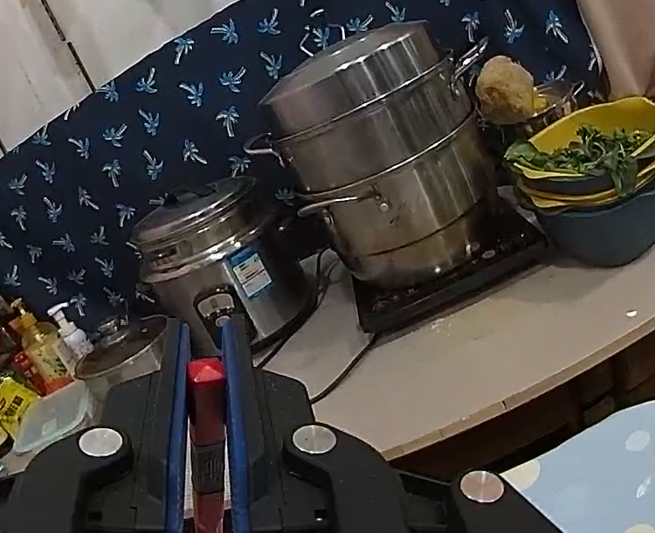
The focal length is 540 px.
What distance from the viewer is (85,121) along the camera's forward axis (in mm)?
986

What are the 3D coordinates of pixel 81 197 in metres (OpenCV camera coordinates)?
(-0.516, -0.142, 1.053)

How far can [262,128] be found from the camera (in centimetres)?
100.3

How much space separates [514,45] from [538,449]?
67.6 centimetres

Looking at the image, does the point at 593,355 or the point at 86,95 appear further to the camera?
the point at 86,95

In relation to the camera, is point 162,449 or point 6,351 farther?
point 6,351

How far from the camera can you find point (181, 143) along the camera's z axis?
3.315ft

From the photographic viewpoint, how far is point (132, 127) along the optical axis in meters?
0.993

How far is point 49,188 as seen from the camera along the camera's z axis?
1042 millimetres

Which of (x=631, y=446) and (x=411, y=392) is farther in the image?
(x=411, y=392)

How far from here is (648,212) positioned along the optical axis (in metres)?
0.573

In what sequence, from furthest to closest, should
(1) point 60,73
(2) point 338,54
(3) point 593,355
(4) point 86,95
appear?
(1) point 60,73
(4) point 86,95
(2) point 338,54
(3) point 593,355

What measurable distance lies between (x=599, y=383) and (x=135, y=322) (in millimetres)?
739

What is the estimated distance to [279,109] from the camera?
701 millimetres

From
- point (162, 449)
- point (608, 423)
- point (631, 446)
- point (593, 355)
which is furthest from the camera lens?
point (593, 355)

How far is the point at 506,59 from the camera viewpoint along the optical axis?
76.8cm

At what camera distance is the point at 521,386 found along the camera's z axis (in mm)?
537

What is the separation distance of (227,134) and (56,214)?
1.408 ft

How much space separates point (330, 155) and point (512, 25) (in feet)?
1.621

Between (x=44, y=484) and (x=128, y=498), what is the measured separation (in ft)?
0.041

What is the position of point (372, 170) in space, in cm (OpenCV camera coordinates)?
(5.8, -11.7, 67.0)

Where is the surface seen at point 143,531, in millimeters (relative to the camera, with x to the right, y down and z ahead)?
(-23, 37, 65)

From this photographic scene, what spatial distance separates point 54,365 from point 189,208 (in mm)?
462
